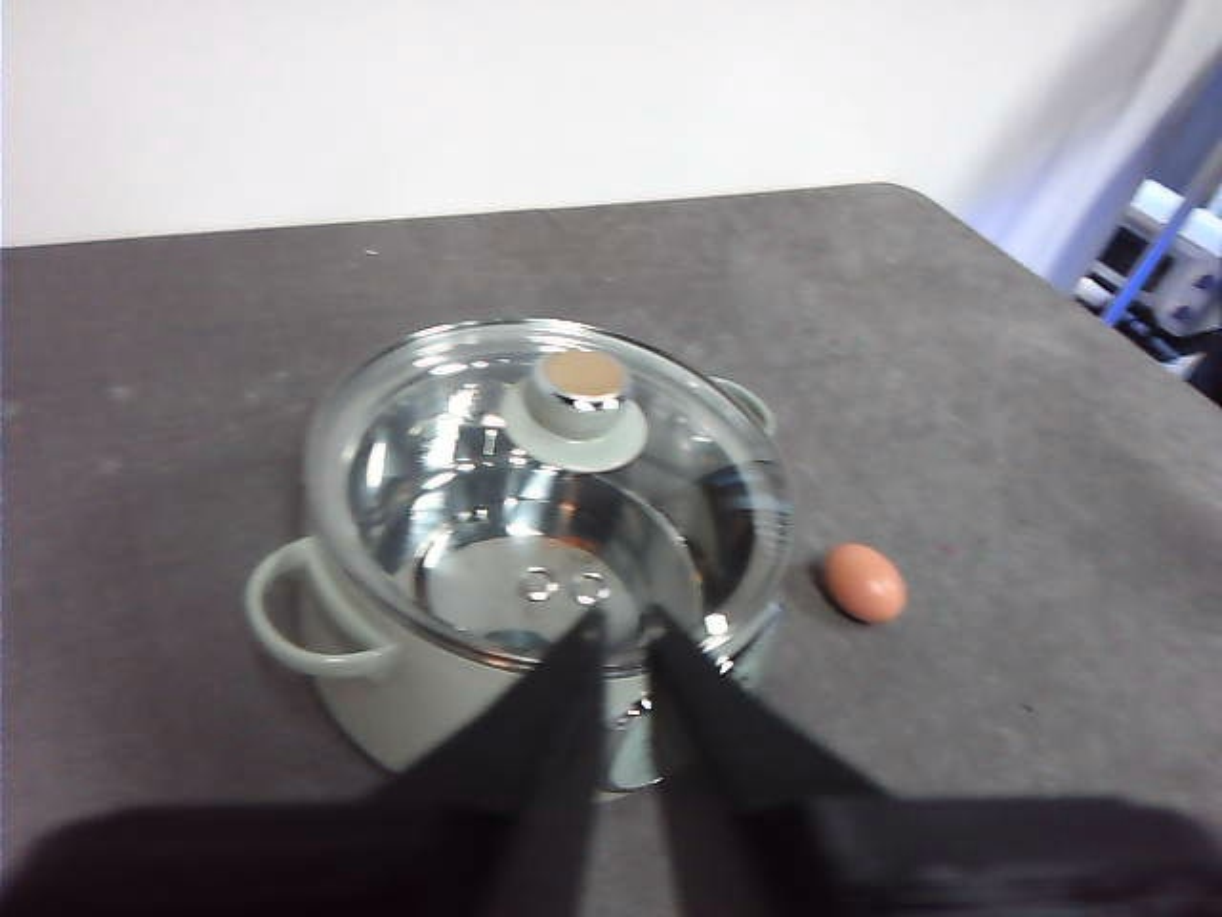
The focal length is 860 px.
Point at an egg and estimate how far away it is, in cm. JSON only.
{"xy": [863, 581], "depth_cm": 56.3}
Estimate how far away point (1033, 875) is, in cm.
5.2
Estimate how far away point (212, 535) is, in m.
0.521
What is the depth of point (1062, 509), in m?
0.715
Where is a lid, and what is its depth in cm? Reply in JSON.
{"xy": [516, 476], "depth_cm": 51.9}
